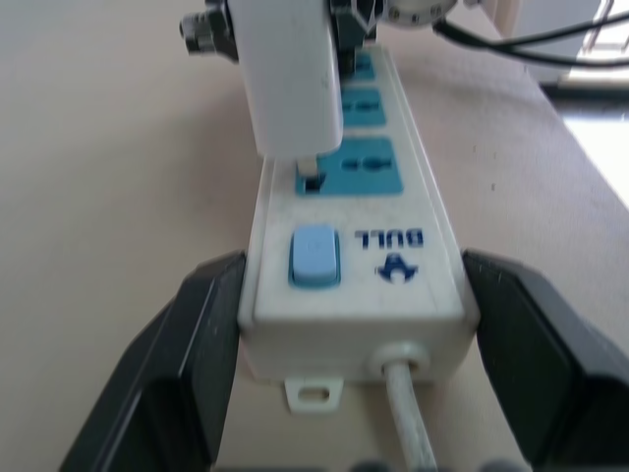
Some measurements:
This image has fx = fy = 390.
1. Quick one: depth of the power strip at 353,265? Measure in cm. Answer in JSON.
{"value_cm": 9.9}
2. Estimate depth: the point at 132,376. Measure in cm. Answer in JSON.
{"value_cm": 6.1}
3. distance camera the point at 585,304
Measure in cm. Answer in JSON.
{"value_cm": 12.6}
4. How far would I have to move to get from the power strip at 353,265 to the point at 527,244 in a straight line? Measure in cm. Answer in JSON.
{"value_cm": 8.3}
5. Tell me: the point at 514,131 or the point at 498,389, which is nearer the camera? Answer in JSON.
{"value": "point at 498,389"}
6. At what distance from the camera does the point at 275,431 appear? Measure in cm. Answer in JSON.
{"value_cm": 10.3}
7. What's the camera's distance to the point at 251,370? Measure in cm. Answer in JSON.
{"value_cm": 11.3}
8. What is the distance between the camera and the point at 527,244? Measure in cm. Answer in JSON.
{"value_cm": 14.5}
